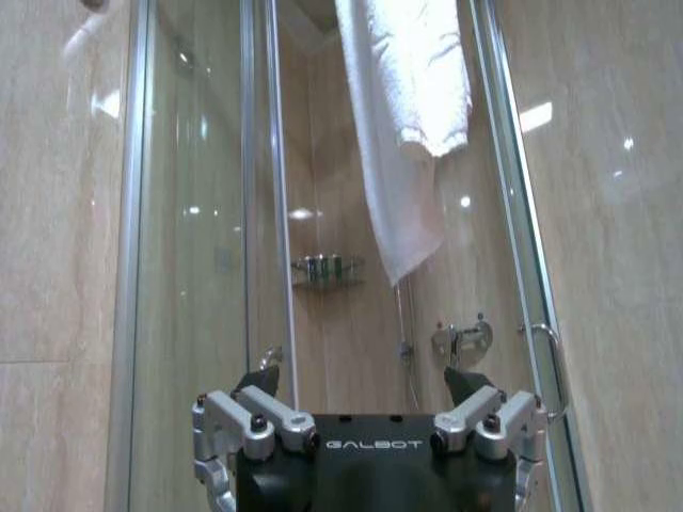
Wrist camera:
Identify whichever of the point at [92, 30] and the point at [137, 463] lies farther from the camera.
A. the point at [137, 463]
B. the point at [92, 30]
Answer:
B
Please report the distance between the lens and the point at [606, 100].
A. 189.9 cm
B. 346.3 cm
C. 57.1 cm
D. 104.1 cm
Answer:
D
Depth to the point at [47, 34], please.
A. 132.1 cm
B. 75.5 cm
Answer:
B
